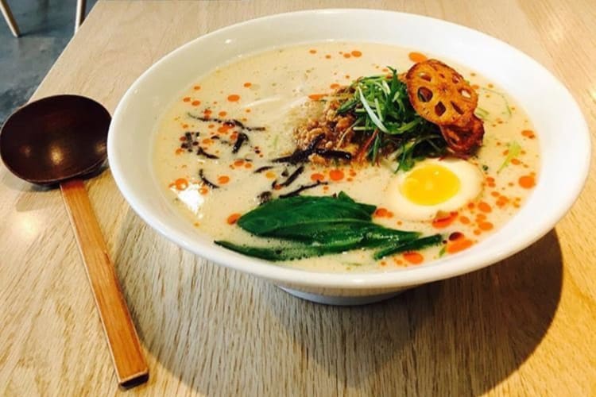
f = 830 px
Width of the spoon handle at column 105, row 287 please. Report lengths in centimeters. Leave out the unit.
1.3
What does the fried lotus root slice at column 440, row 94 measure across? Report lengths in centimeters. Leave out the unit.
4.1
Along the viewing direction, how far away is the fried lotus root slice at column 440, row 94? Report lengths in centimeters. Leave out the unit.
43.8
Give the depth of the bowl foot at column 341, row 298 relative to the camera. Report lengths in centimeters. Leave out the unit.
40.1
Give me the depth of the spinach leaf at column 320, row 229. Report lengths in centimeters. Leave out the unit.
39.7
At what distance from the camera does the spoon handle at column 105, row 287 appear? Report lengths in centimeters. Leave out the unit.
41.9
